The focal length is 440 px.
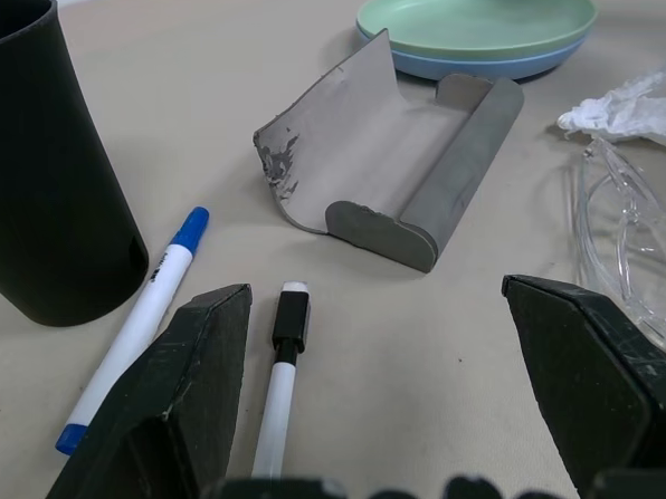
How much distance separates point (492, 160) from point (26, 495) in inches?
9.17

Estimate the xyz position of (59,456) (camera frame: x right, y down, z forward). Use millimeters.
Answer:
(-94, 71, 151)

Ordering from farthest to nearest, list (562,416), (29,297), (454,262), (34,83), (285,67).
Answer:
1. (285,67)
2. (454,262)
3. (29,297)
4. (34,83)
5. (562,416)

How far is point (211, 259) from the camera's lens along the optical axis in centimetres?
21.1

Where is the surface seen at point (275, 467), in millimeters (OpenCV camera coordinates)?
(-18, 67, 135)

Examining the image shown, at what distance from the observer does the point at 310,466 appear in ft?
0.476

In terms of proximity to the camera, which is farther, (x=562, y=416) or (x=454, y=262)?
(x=454, y=262)

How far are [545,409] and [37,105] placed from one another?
158 millimetres

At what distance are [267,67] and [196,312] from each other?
1.000 feet

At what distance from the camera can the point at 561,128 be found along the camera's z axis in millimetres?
258

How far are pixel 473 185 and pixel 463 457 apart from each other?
0.379 feet

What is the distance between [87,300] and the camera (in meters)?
0.176

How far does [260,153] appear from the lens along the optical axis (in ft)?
0.620

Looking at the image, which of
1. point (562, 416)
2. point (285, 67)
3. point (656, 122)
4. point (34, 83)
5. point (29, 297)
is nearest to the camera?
point (562, 416)

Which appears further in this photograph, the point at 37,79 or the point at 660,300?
the point at 660,300

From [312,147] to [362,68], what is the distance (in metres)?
0.065

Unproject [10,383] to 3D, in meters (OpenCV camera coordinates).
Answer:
(-0.127, 0.053, 0.172)

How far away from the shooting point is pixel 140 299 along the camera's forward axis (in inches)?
6.90

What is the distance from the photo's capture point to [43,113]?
0.134m

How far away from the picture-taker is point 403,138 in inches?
10.29

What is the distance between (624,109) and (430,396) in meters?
0.220

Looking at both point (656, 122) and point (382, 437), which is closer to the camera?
point (382, 437)

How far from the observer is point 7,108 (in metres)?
0.125
